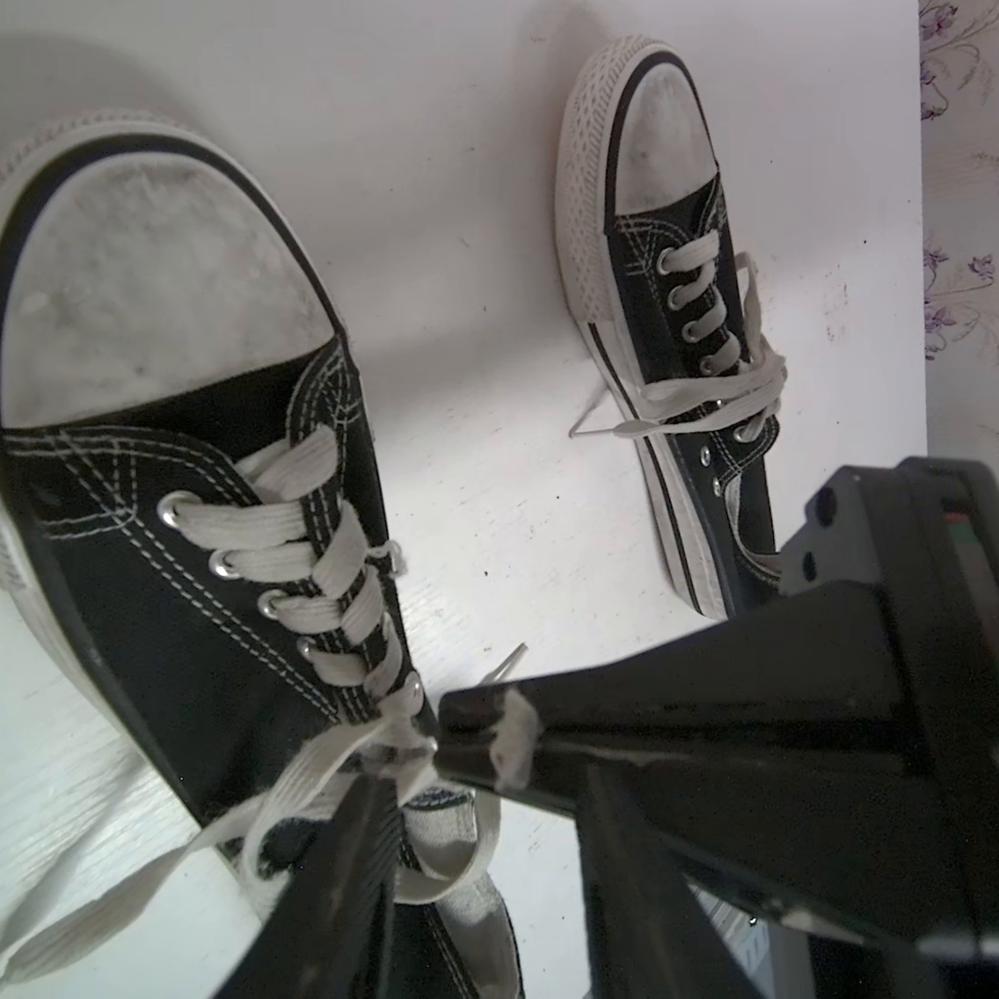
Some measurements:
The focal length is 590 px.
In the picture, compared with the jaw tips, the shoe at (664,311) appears higher.
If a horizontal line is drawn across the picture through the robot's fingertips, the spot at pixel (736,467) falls above it.
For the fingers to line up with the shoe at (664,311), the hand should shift 0.069 m to the right.
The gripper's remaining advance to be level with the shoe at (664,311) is 0.177 m.
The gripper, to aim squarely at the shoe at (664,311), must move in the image up.
